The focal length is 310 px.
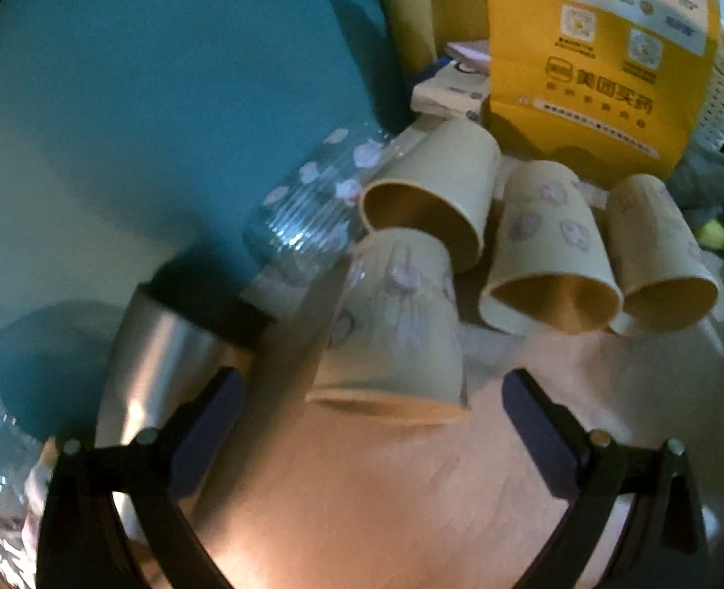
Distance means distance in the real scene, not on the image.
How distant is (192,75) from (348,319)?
0.149 m

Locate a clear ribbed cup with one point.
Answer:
(312, 205)

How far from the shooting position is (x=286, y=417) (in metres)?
0.176

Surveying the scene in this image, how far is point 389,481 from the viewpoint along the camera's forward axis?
0.484 ft

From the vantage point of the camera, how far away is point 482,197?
0.474 feet

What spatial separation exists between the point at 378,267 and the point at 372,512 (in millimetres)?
133

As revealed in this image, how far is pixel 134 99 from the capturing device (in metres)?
0.098

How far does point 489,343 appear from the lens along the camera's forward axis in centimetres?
16.6

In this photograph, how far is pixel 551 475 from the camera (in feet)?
0.219

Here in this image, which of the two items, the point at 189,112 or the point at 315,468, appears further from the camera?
the point at 315,468

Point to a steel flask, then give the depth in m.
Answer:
(164,362), 0.120 m

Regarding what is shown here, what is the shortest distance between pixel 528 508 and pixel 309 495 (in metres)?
0.124

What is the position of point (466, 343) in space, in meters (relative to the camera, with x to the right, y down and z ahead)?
(0.059, 0.028, 0.169)

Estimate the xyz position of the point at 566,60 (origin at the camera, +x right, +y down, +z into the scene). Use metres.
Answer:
(0.123, -0.141, 0.117)

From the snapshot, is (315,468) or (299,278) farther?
(299,278)

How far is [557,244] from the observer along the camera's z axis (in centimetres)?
11.0

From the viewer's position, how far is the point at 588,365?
143mm
